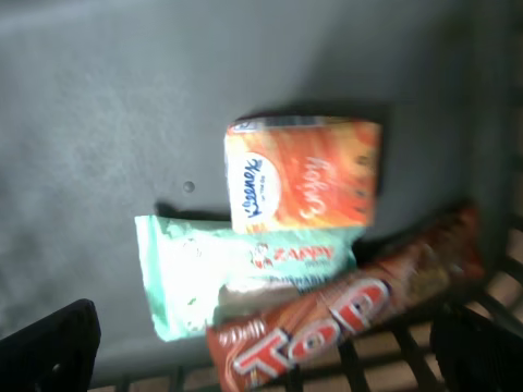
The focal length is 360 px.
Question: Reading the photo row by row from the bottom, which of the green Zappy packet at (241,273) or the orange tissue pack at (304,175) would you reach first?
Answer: The green Zappy packet

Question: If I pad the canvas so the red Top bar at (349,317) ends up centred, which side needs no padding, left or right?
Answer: Left

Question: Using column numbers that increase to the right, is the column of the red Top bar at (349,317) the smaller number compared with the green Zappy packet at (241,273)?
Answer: No

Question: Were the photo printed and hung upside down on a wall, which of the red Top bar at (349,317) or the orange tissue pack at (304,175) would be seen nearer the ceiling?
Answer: The red Top bar

